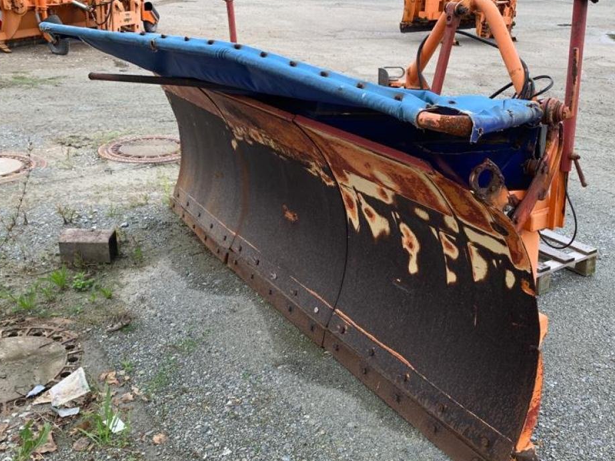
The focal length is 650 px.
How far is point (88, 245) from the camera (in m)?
3.85
